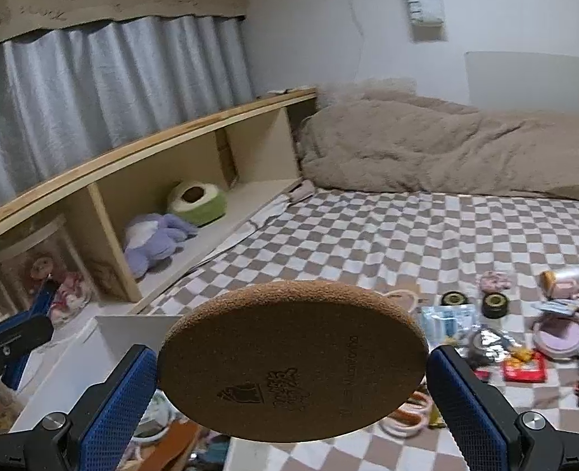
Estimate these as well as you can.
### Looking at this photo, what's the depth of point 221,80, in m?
About 1.220 m

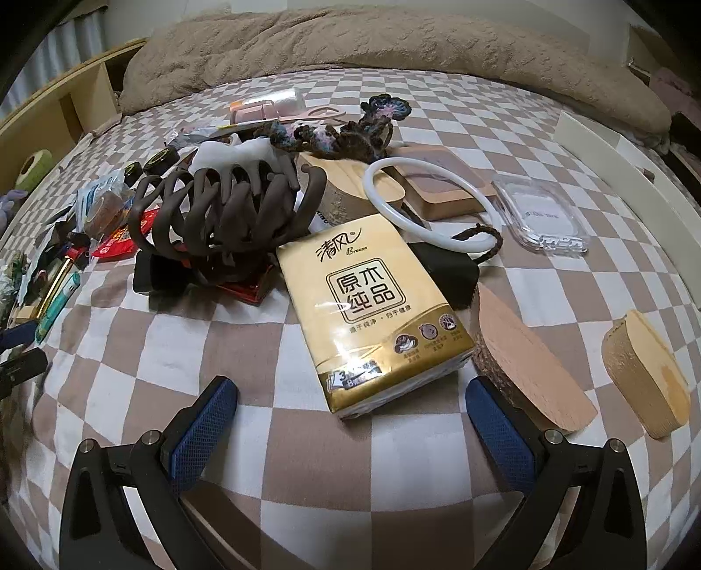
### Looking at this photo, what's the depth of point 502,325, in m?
About 0.099 m

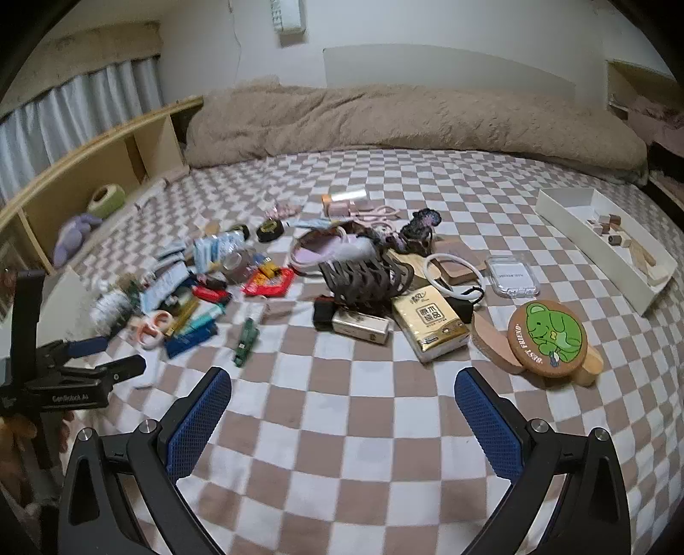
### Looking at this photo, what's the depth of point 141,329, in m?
About 0.295 m

